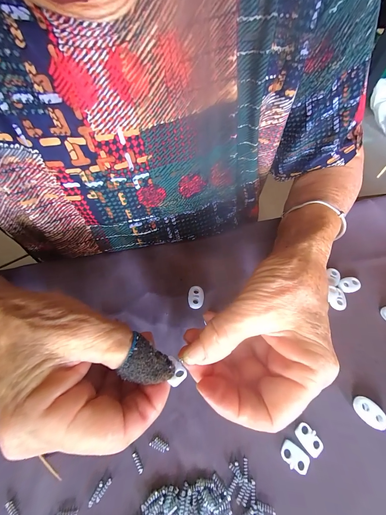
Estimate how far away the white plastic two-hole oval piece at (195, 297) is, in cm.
20.5
